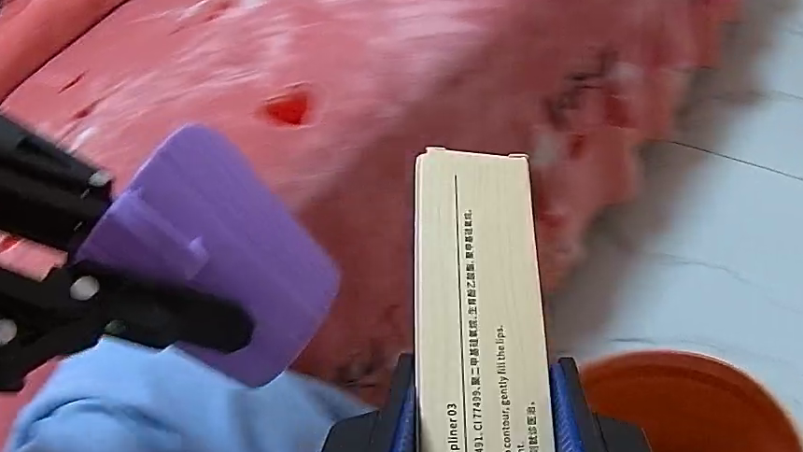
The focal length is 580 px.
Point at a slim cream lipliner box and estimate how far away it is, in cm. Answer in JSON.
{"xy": [480, 333], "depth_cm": 12.1}
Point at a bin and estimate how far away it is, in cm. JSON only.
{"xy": [713, 410], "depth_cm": 39.4}
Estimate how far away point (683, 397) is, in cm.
40.5
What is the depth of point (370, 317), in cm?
50.4
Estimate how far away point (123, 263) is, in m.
0.14
